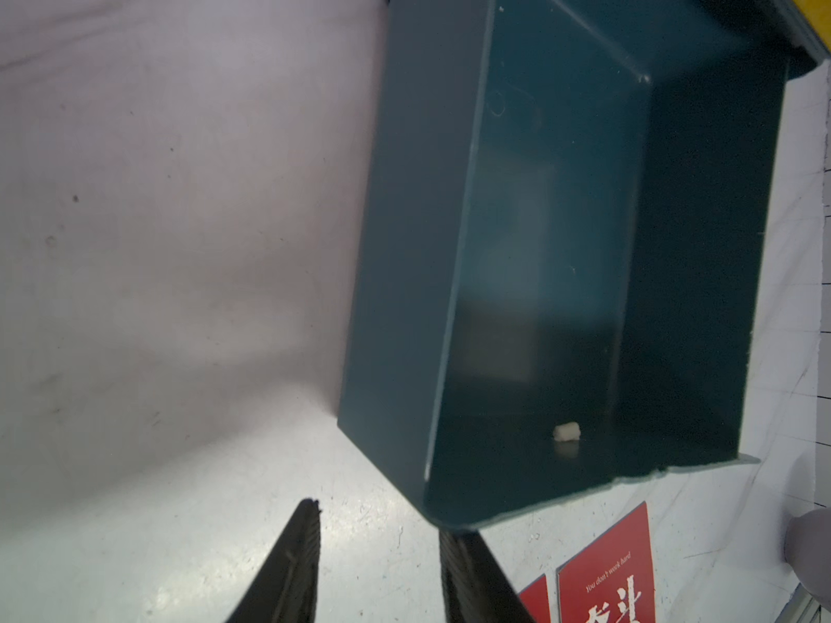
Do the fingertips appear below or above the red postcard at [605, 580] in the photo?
above
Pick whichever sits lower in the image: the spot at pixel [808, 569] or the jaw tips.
the spot at pixel [808, 569]
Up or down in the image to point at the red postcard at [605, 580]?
down
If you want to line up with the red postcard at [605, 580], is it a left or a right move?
right
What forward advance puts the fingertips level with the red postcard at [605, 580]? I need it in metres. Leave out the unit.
0.064
